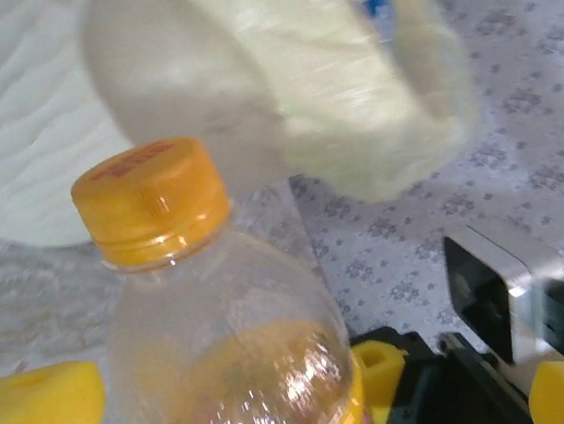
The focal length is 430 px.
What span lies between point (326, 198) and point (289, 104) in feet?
1.957

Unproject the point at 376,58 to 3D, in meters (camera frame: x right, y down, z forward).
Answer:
(0.033, -0.053, 0.147)

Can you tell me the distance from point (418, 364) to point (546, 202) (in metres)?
0.527

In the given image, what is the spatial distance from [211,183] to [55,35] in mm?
120

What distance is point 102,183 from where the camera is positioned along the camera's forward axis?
0.315 ft

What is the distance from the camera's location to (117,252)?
9.5 centimetres

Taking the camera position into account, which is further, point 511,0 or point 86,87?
point 511,0

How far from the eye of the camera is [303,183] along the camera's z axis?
2.538 ft

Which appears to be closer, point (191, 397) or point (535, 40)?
point (191, 397)

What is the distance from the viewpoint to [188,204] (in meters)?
0.093

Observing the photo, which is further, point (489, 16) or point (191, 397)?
point (489, 16)

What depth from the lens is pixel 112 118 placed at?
0.195 meters

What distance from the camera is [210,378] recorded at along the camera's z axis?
98mm

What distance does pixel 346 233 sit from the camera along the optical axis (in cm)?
75.1

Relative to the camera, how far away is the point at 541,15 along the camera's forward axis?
0.559 meters

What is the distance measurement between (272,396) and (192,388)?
1.9cm

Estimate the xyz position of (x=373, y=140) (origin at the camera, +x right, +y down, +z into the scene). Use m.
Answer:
(0.038, -0.029, 0.174)

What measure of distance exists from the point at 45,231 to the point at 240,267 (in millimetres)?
254

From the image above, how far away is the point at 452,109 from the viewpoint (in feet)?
0.858

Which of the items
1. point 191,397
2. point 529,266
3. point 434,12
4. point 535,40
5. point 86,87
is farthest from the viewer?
point 535,40

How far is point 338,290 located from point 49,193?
59.4cm

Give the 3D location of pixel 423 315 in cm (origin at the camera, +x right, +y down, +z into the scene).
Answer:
(24.1, 17.5, 70.8)

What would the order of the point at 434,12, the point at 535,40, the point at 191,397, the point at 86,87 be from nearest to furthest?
the point at 191,397 → the point at 86,87 → the point at 434,12 → the point at 535,40
